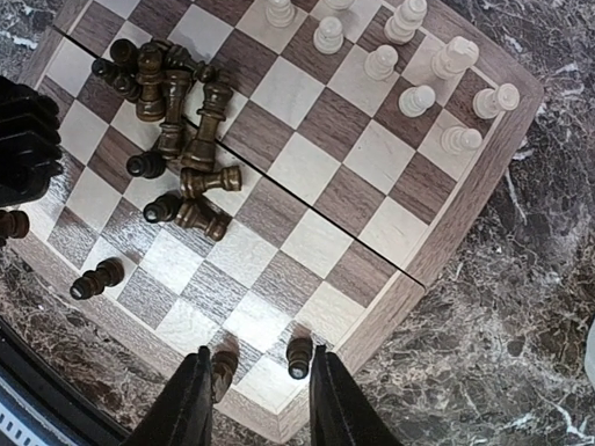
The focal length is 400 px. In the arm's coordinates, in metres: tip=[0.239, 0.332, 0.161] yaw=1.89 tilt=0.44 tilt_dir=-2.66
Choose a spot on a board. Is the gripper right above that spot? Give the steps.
Board: at (354, 207)
Going straight down, the gripper lands at: (279, 260)
Gap right in the picture ≈ 0.041 m
Gap up in the picture ≈ 0.029 m
Picture right, in the arm's axes = (cos(yaw), sin(yaw)) = (cos(1.89), sin(1.89)) = (-0.314, 0.949)
Picture up, in the arm's axes = (-sin(yaw), cos(yaw)) = (-0.949, -0.314)
Move = gap right · picture right + gap up · picture up = 0.041 · (-0.314, 0.949) + 0.029 · (-0.949, -0.314) = (-0.040, 0.030) m
Goal = tip + move = (0.239, 0.332) + (-0.040, 0.030) = (0.199, 0.362) m
Distance to move = √((-0.040)² + 0.030²) = 0.050 m
Lined up (within 0.02 m)? 0.050 ≥ 0.02, so no
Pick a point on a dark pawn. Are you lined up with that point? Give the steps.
Dark pawn: at (166, 207)
Going straight down, the gripper lands at: (279, 260)
Gap right in the picture ≈ -0.057 m
Gap up in the picture ≈ 0.031 m
Picture right, in the arm's axes = (cos(yaw), sin(yaw)) = (cos(1.89), sin(1.89)) = (-0.314, 0.949)
Picture up, in the arm's axes = (-sin(yaw), cos(yaw)) = (-0.949, -0.314)
Move = gap right · picture right + gap up · picture up = -0.057 · (-0.314, 0.949) + 0.031 · (-0.949, -0.314) = (-0.012, -0.064) m
Goal = tip + move = (0.239, 0.332) + (-0.012, -0.064) = (0.227, 0.268) m
Distance to move = √((-0.012)² + (-0.064)²) = 0.065 m
Lined up (within 0.02 m)? 0.065 ≥ 0.02, so no
